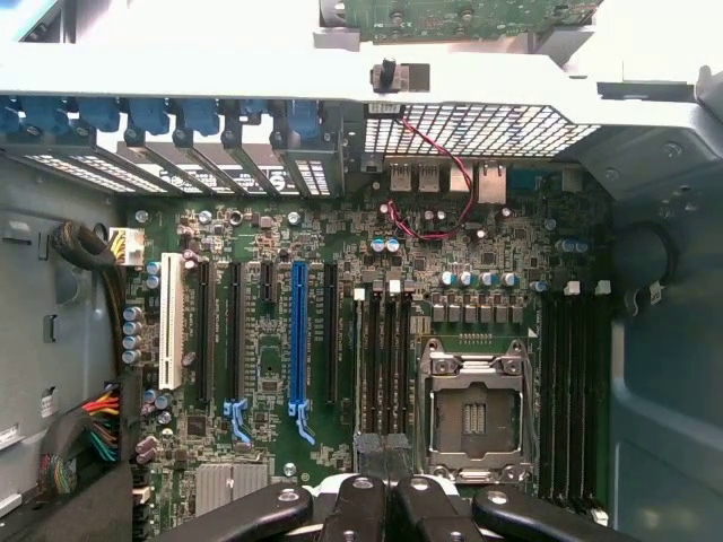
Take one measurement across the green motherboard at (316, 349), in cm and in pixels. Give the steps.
True size ~ 31.2 cm
Endpoints: (141, 365), (608, 324)
Apparent size = sqrt((608 - 141)**2 + (365 - 324)**2) = 469 px
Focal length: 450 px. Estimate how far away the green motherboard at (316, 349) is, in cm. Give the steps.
Distance = focal length * true size / apparent size = 450 * 31.2 / 469 = 29.9 cm
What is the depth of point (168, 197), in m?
0.294
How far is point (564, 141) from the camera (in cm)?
23.4
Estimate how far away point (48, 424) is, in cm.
23.1
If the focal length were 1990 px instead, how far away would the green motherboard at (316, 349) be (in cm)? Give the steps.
Distance = focal length * true size / apparent size = 1990 * 31.2 / 469 = 132.4 cm
